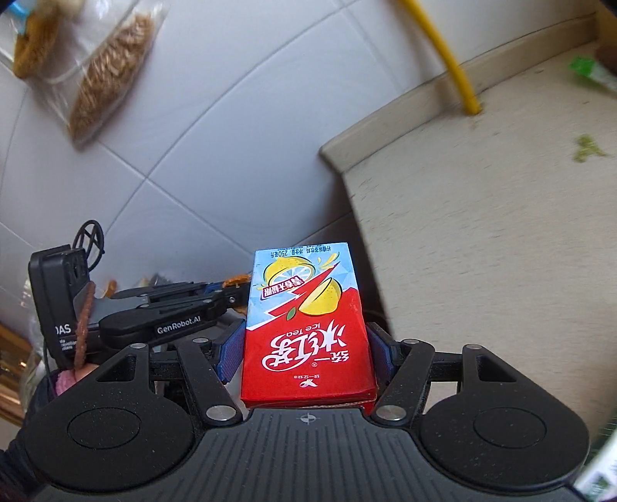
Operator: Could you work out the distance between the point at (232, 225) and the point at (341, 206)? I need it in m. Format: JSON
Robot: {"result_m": 0.161}
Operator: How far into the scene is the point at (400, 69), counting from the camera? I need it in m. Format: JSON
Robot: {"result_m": 0.261}
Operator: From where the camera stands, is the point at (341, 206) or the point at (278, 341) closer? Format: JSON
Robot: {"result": "point at (278, 341)"}
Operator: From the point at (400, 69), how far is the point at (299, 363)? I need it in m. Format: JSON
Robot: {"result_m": 0.320}
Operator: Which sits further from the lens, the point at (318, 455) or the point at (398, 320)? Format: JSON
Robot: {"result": "point at (398, 320)"}
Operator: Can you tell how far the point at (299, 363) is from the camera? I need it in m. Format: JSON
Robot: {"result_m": 0.107}
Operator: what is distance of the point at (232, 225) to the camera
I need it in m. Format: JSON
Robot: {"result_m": 0.409}
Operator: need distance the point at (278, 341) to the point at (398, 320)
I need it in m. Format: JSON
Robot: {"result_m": 0.094}
